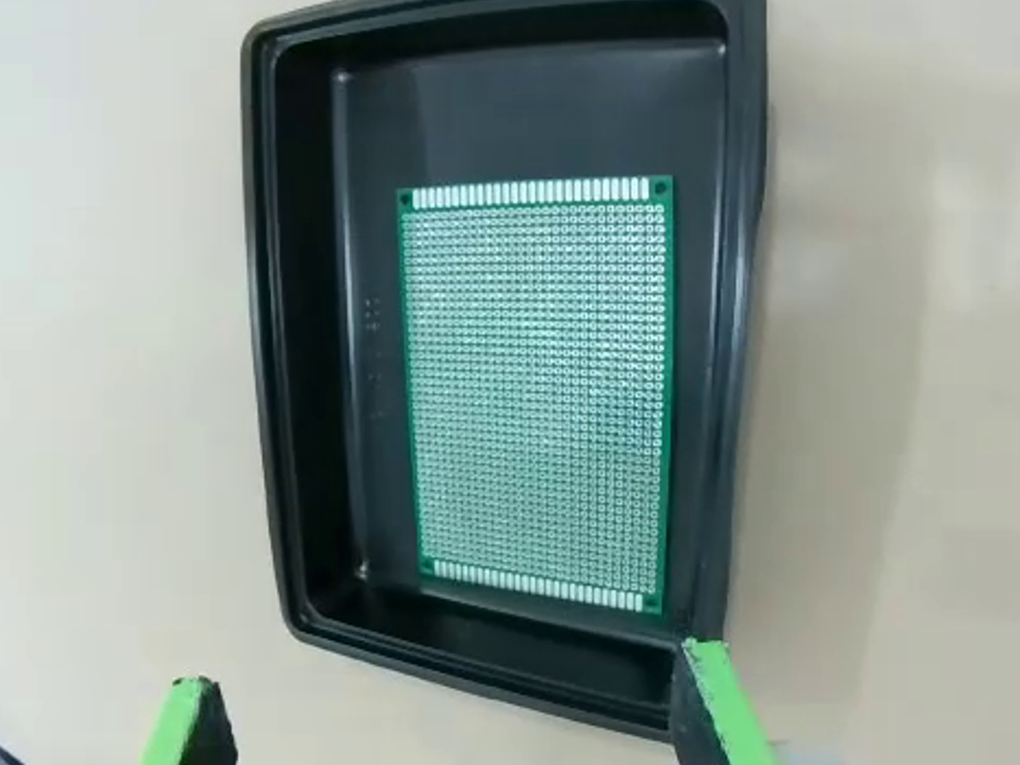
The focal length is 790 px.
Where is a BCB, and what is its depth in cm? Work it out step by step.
Location: (536, 383)
Endpoints: (535, 182), (535, 595)
Size in the image = 595 - 182 = 413 px
Physical size ~ 12.0 cm
Depth = focal length * physical size / size in the image = 790 * 12.0 / 413 = 23.0 cm
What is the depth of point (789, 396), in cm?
18.9
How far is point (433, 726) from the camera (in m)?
0.28
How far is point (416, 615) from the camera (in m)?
0.25
